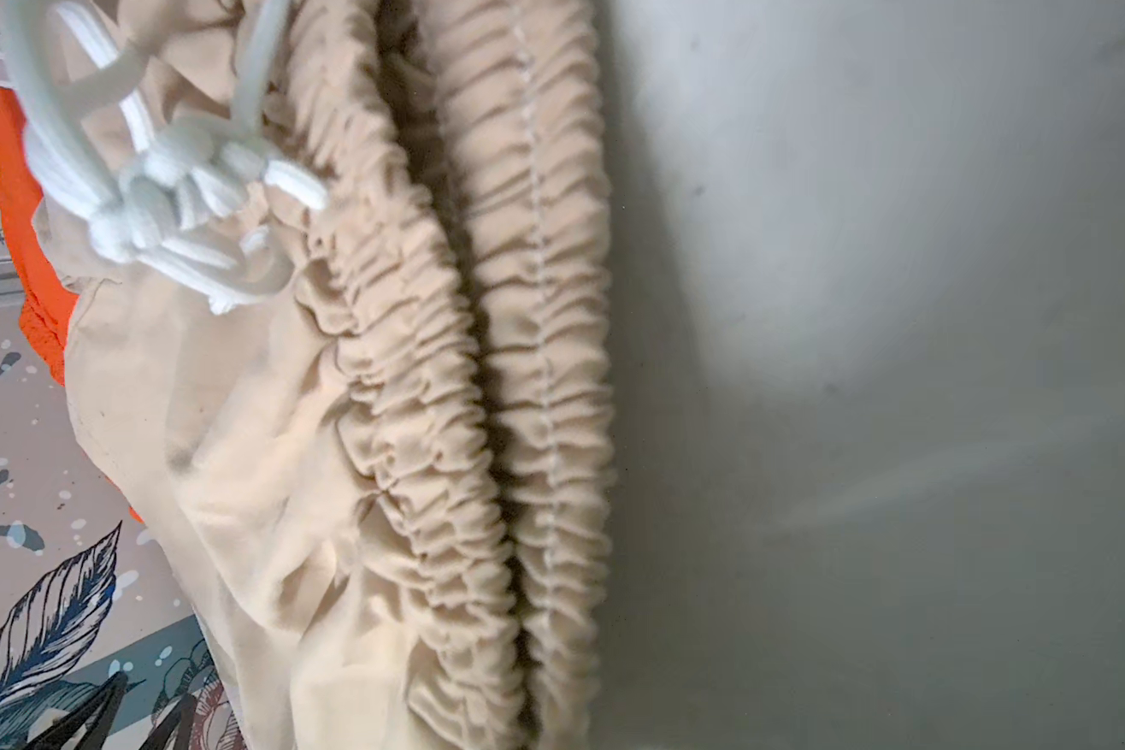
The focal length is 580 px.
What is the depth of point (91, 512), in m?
0.737
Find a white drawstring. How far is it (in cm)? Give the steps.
Pixel: (149, 208)
Edges: (27, 160), (262, 121)
Size in the image = √((262 - 27)² + (160 - 121)²) = 238 px
Real size ≈ 3.7 cm
Distance from the camera = focal length × real size / size in the image = 580 × 3.7 / 238 = 9.0 cm
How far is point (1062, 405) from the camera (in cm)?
4.8
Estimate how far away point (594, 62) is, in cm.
6.4
